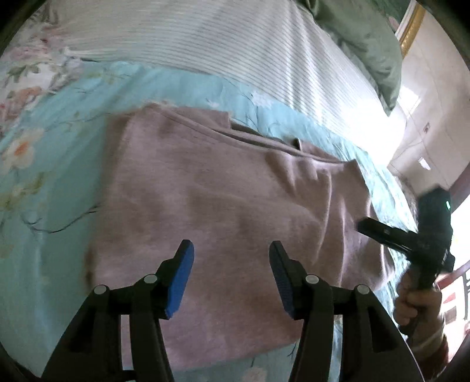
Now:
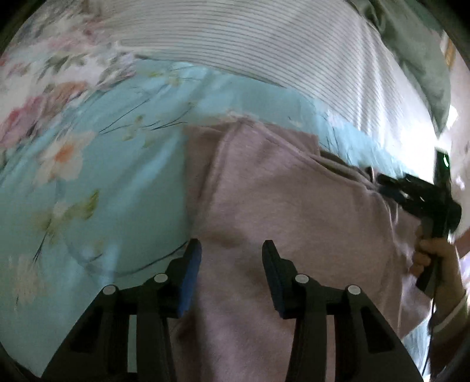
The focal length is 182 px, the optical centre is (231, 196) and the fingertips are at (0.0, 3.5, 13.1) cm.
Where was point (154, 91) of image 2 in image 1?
[91, 90]
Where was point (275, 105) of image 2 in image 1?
[195, 90]
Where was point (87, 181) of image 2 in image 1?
[36, 167]
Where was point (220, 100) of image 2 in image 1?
[144, 92]
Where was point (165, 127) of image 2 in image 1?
[94, 118]
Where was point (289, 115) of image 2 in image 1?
[207, 97]
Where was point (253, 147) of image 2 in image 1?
[156, 126]
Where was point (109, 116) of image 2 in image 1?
[55, 115]
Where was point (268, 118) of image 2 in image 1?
[184, 102]
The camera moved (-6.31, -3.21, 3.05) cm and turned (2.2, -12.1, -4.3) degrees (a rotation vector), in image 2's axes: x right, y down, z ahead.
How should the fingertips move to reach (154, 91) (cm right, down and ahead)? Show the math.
In image 1: (91, 90)
Lens distortion: too large to triangulate
Depth ~ 21.9 cm
Right of the camera ~ -11.4 cm
Down from the camera ~ -15.6 cm
From the fingertips = (right, down, depth) - fingertips = (-11.4, -15.6, 21.9) - (0.0, 3.5, 13.1) = (-11.4, -19.1, 8.8) cm
If I closed now, would that point be between the fingertips? no
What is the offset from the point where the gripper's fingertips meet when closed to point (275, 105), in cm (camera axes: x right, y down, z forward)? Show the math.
In image 1: (195, 90)
Lens distortion: too large to triangulate
Depth ~ 27.0 cm
Right of the camera ~ 7.4 cm
Down from the camera ~ -15.2 cm
From the fingertips = (right, down, depth) - fingertips = (7.4, -15.2, 27.0) - (0.0, 3.5, 13.1) = (7.4, -18.7, 13.9) cm
If I closed now, would that point be between the fingertips? no
